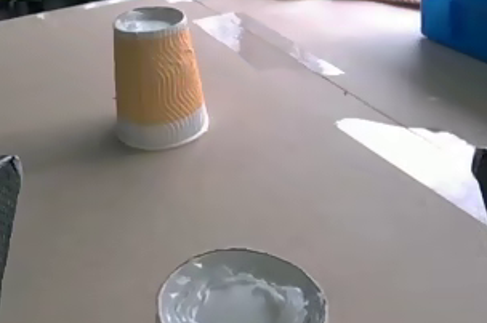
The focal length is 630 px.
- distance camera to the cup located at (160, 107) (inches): 17.3
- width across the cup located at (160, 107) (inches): 2.3
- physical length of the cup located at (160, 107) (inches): 4.0
